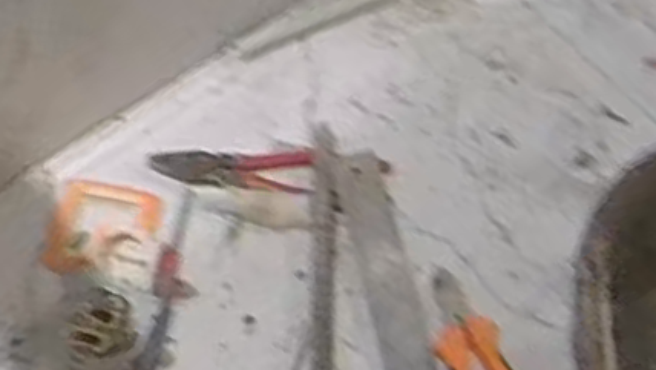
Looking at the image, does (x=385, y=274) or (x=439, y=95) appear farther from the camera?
(x=439, y=95)

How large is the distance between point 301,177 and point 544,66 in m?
0.24

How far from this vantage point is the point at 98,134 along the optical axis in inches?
30.16

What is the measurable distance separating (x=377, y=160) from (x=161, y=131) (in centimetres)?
18.3

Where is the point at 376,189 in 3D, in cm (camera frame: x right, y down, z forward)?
(3.9, 0.4, 74.3)

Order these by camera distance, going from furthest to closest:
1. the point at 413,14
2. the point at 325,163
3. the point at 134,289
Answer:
1. the point at 413,14
2. the point at 325,163
3. the point at 134,289

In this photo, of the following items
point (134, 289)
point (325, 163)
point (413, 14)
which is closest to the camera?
point (134, 289)

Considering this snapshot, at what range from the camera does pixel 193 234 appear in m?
0.72

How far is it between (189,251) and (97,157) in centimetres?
11.8

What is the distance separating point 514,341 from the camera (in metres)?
0.69

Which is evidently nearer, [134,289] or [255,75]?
[134,289]

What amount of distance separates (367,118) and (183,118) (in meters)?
0.16

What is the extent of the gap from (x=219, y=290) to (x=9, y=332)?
0.16 m

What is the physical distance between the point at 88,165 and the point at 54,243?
0.07 meters

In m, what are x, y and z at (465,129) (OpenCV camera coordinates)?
(0.116, -0.047, 0.783)

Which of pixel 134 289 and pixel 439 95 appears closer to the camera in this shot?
pixel 134 289

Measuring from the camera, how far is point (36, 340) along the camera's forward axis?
26.56 inches

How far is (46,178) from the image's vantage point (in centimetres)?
74.5

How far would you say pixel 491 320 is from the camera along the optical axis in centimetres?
69.5

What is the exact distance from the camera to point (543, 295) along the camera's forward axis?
710mm

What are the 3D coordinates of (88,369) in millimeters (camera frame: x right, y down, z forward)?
(-176, 135, 663)

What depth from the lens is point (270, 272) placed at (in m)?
0.71

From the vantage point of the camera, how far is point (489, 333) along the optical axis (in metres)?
0.69
